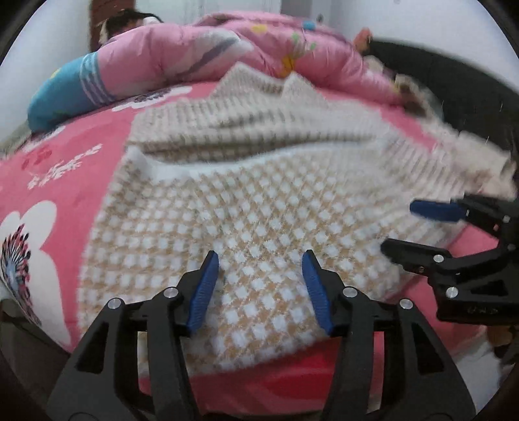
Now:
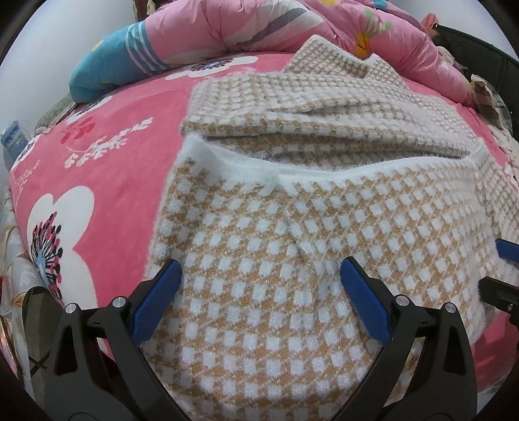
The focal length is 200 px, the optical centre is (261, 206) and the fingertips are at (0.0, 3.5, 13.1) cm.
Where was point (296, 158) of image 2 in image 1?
[209, 161]
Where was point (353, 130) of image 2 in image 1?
[251, 134]
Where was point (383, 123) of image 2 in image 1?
[279, 126]
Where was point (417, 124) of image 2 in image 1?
[317, 123]
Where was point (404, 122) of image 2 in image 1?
[303, 123]
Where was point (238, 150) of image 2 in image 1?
[165, 160]
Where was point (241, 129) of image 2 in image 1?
[166, 144]
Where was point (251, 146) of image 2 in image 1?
[174, 156]
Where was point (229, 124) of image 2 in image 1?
[157, 141]
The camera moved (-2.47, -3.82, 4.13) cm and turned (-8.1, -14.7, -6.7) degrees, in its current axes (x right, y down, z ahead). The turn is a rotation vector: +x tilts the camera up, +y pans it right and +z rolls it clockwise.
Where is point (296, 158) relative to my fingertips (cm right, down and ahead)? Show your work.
In image 1: (209, 161)
Lens distortion: too large to triangulate
Depth by eye ≈ 14.9 cm
Right of the camera ≈ 2.8 cm
Down from the camera ≈ -3.7 cm
Offset = (right, down, depth) - fingertips = (2.8, -3.7, 14.9) - (0.0, 3.5, 13.1) = (2.8, -7.2, 1.8) cm
Between the fingers? no
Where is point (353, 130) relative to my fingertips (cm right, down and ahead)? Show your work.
In image 1: (251, 134)
Lens distortion: too large to triangulate
Depth by eye ≈ 13.9 cm
Right of the camera ≈ 7.4 cm
Down from the camera ≈ -6.0 cm
Offset = (right, down, depth) - fingertips = (7.4, -6.0, 13.9) - (0.0, 3.5, 13.1) = (7.4, -9.5, 0.8) cm
Between the fingers? no
